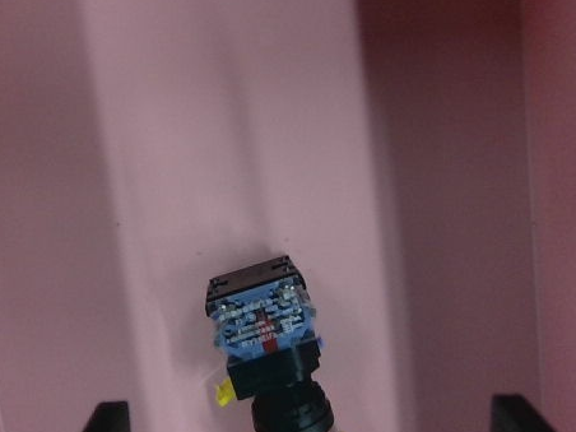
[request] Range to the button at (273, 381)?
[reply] 20.7 cm
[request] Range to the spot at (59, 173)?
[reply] 21.6 cm
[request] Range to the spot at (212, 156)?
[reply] 22.1 cm
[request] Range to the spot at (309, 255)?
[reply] 23.2 cm
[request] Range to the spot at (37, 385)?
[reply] 22.9 cm
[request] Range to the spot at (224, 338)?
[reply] 20.3 cm
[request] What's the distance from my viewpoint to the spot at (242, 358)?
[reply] 20.5 cm
